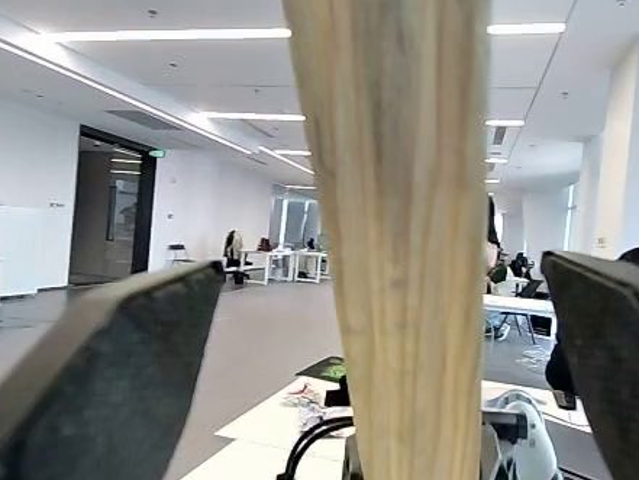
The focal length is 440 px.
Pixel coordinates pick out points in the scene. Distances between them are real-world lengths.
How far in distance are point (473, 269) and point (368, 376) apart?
0.104 feet

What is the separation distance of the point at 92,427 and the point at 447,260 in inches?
2.28

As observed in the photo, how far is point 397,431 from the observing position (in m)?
0.092

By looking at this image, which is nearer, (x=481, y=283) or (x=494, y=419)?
(x=481, y=283)

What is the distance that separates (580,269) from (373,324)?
4.0 cm

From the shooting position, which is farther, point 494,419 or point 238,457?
point 238,457

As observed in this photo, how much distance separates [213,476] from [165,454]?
2.546ft

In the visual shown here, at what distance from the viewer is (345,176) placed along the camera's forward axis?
0.076 meters

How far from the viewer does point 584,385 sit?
0.240 feet

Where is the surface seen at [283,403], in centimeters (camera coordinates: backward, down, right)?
(-110.6, 41.3, -8.9)

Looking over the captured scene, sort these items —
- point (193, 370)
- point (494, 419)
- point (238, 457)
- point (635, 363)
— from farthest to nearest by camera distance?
point (238, 457)
point (494, 419)
point (193, 370)
point (635, 363)

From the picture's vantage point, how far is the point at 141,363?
0.068 m

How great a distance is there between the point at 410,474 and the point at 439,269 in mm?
51

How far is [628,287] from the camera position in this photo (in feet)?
0.205

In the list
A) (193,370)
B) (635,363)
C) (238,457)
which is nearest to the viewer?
(635,363)

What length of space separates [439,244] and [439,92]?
2.5 centimetres

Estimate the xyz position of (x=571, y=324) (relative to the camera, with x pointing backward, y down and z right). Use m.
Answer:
(-0.079, 0.016, 0.048)

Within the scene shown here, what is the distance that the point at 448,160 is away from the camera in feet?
0.232

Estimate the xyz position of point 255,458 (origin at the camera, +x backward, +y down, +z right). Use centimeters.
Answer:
(-81.1, 40.2, -11.5)

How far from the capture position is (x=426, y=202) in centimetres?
7.4

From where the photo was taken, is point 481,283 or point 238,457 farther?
point 238,457

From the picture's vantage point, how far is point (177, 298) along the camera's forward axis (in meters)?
0.079

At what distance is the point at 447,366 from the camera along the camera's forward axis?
83mm
